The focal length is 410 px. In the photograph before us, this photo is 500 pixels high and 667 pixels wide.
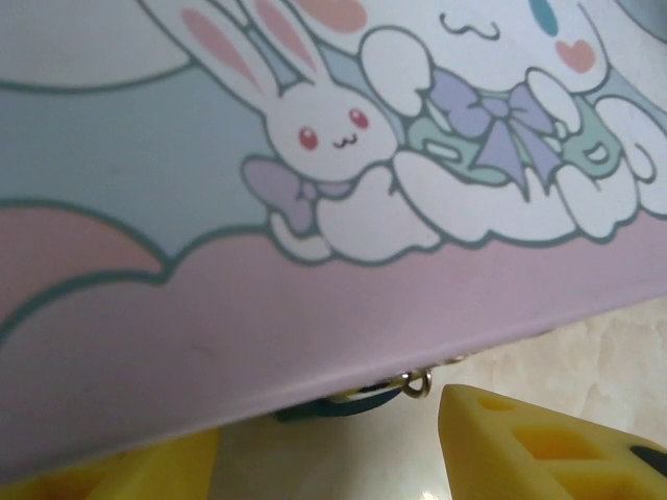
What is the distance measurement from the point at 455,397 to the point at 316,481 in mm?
44

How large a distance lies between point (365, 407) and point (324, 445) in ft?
0.05

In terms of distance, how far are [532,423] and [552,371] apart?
0.09m

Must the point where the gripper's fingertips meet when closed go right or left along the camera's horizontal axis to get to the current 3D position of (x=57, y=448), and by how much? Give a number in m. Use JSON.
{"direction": "left", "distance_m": 0.031}

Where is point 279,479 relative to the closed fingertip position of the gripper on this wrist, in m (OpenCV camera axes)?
(-0.012, 0.021, 0.005)

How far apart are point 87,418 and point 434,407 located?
9.8 centimetres

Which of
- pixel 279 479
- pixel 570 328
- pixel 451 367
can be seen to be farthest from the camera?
pixel 570 328

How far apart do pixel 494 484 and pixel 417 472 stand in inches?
2.07

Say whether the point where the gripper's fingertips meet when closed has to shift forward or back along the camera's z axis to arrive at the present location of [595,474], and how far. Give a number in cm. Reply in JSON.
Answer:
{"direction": "back", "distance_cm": 3.6}

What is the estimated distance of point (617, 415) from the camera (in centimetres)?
15.1

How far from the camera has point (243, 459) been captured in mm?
97

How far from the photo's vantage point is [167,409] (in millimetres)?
49

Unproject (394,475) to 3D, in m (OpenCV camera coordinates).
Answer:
(0.018, 0.060, 0.110)

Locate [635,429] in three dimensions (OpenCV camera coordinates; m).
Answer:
(0.116, 0.066, 0.152)

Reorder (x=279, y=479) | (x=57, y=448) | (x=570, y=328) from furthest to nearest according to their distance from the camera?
1. (x=570, y=328)
2. (x=279, y=479)
3. (x=57, y=448)

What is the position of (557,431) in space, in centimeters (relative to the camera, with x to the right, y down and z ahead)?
(4.0, 3.1, 7.1)

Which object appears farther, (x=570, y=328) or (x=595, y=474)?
(x=570, y=328)

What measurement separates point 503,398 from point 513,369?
0.205 feet

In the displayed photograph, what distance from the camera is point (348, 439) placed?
10.8 cm

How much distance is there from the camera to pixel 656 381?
16.5 cm

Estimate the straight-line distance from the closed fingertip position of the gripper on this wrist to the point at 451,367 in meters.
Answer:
0.05

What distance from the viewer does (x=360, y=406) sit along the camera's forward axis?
0.11 meters

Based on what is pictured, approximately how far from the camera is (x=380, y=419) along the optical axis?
0.11 meters

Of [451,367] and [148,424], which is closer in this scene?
[148,424]

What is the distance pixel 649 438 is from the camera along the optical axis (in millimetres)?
154

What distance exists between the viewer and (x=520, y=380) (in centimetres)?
13.7

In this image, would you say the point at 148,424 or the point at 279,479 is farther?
the point at 279,479
